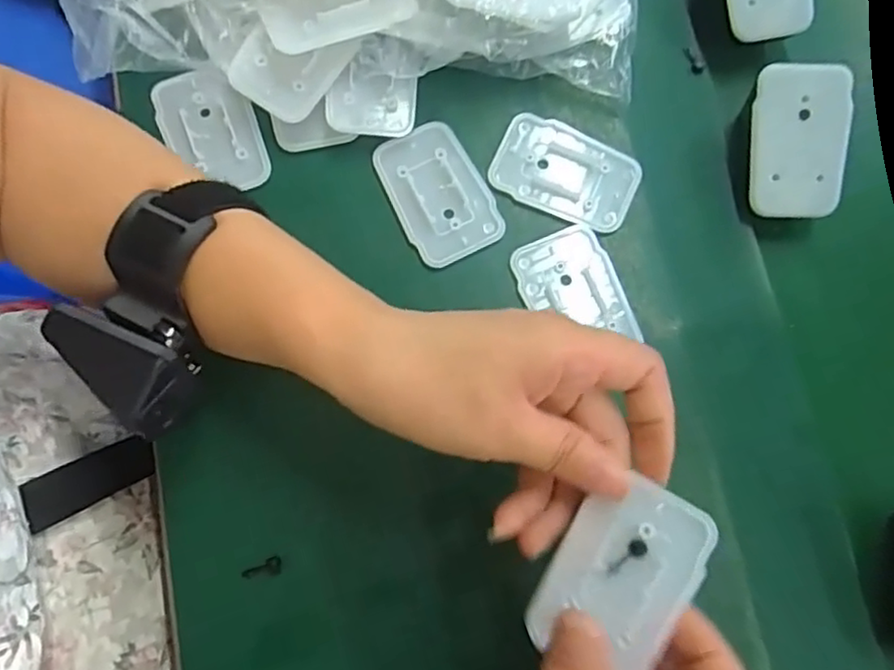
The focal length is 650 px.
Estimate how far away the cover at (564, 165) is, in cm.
31.8
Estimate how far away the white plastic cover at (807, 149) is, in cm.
30.1
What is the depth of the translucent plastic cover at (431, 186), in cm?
31.5
